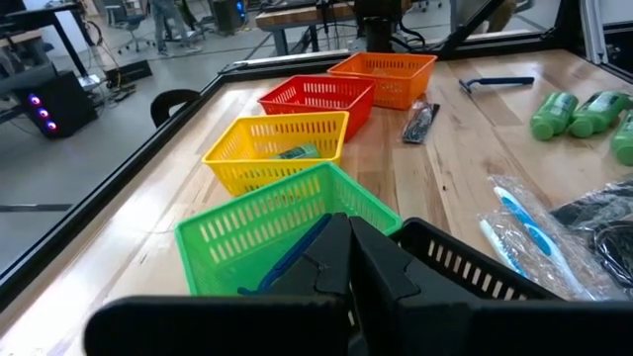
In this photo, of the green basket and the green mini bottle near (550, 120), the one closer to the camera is the green basket.
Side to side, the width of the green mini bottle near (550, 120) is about 42 millimetres.
